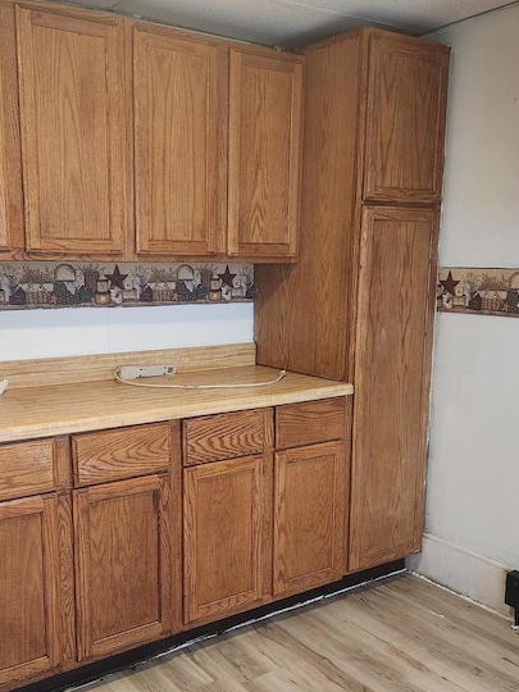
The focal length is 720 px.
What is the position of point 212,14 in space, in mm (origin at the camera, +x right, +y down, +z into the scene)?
(-182, -1241, 2786)

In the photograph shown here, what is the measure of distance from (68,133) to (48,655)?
1685 mm

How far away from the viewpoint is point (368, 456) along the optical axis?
2.95 m

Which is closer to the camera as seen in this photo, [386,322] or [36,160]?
[36,160]

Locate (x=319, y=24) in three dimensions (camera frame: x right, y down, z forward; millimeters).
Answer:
(231, -1248, 2910)

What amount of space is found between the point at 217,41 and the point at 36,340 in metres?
1.29

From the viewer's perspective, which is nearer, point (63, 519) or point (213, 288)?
point (63, 519)

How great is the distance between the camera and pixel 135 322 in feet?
9.67

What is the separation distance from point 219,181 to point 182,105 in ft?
0.99

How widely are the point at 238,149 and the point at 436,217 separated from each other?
86cm

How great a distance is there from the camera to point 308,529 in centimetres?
283

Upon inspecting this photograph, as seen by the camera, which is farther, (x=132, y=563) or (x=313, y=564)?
(x=313, y=564)

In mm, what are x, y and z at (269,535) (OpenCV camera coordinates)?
(38, 723, 2729)

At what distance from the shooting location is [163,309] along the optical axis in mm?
3032

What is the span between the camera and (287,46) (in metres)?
3.18

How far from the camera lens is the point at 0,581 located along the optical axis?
2090 millimetres

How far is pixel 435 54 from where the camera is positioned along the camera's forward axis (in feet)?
9.57

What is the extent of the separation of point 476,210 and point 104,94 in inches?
58.2

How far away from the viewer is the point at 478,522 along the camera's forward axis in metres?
2.98

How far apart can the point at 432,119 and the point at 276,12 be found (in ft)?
2.41

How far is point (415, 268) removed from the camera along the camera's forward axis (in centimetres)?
299
